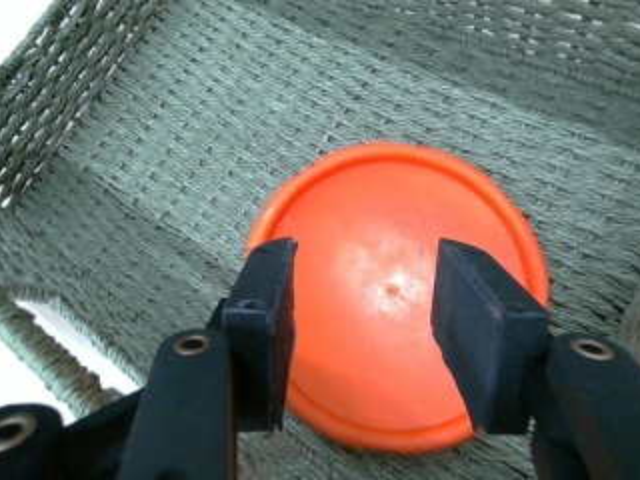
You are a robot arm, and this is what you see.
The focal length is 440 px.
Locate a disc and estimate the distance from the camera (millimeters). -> (369,225), 234 mm
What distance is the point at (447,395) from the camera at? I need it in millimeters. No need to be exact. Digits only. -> 204
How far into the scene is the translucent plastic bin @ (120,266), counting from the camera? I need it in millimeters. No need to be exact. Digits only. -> not found
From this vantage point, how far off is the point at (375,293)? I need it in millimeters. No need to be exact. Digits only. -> 226
